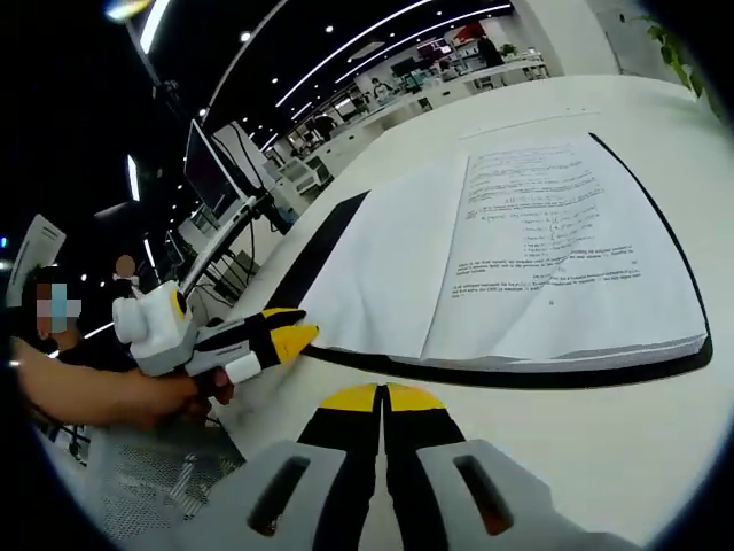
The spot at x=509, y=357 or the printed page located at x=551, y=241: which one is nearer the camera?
The spot at x=509, y=357
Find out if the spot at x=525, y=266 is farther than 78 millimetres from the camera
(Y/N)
Y
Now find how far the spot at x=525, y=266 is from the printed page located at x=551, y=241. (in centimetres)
2.9 centimetres
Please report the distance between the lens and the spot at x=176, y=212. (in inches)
169.5 inches
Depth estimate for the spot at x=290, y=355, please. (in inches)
7.9 inches
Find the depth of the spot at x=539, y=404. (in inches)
3.6 inches
